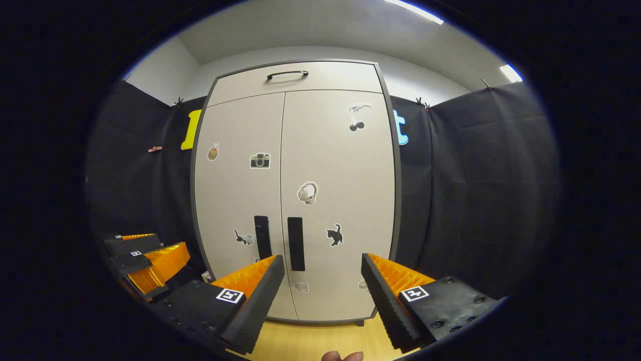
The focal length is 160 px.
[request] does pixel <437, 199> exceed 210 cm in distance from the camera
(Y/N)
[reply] N.
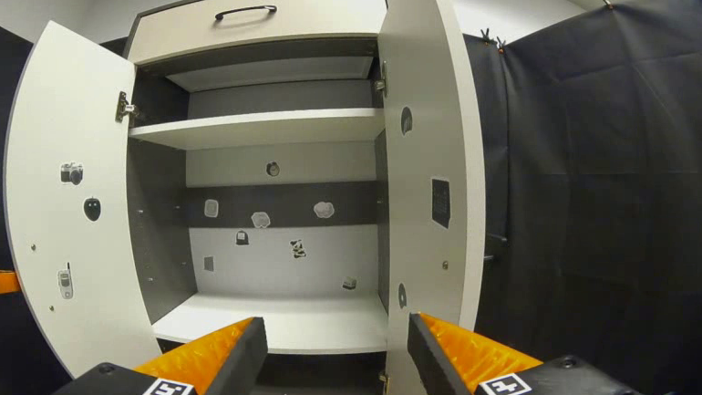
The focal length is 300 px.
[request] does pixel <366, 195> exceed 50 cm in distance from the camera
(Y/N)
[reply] Y.
